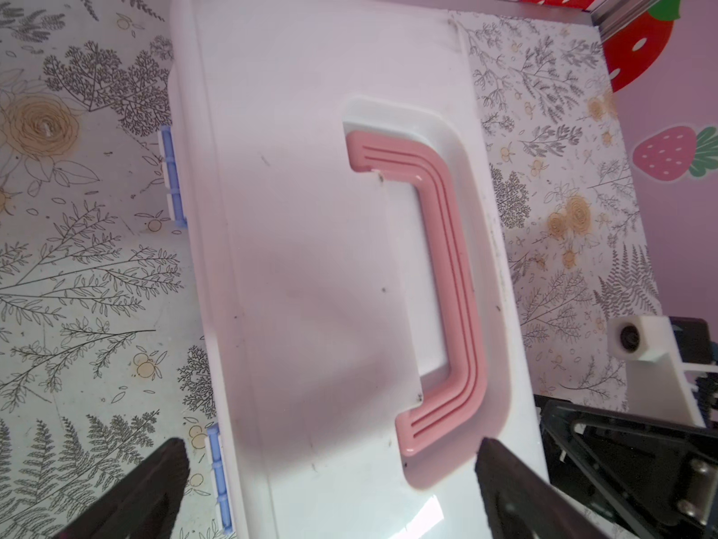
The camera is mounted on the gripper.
In the wrist camera, up or down from the end effector centerline, how far is the pink handle located at (453, 280)? In cm, please.
up 2.5 centimetres
how far is the pink handle located at (453, 280) off the gripper centerline, left or right? In cm, please.
right 5.6 centimetres
Approach-axis distance from fingertips to the pink handle located at (453, 280), please. In cm, please.
6.3 centimetres
